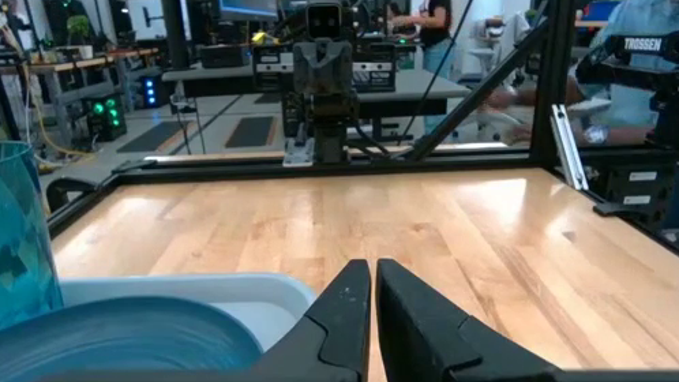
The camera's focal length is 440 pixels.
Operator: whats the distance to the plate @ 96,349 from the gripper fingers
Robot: 32.2 cm
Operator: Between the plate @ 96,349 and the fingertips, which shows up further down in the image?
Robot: the plate @ 96,349
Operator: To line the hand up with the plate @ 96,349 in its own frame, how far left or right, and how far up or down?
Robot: 19.7 cm to the left and 16.8 cm down
